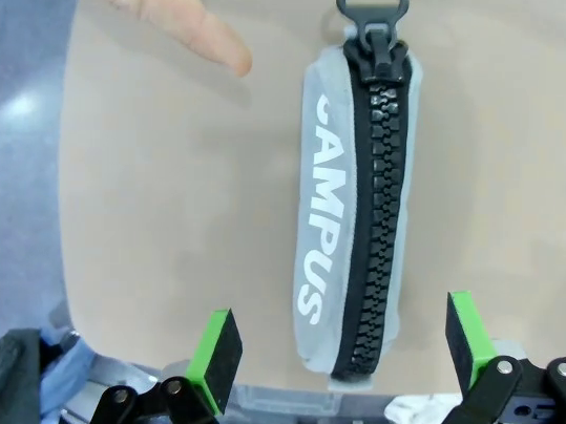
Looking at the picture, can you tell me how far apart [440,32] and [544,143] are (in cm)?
12.4

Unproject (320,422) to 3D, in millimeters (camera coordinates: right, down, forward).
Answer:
(139, 828, 1336)

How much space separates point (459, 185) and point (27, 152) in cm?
149.4

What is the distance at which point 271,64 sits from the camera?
0.255m

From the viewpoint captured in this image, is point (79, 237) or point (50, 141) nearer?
point (79, 237)

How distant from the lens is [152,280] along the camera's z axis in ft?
0.972

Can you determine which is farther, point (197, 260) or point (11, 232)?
point (11, 232)

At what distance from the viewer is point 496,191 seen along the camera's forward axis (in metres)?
0.264

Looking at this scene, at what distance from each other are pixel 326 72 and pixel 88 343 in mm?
314

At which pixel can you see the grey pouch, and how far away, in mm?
[355,198], 182 mm

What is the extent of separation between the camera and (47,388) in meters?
1.076

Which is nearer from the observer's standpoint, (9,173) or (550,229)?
(550,229)

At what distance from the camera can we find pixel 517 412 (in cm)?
8.1

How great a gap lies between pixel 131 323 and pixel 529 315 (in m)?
0.356

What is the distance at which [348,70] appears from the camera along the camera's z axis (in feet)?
0.597

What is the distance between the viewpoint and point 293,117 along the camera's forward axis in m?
0.263

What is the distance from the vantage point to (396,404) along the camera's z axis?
4.197 feet

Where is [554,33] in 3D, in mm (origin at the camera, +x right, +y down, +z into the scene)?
(223, -148, 232)
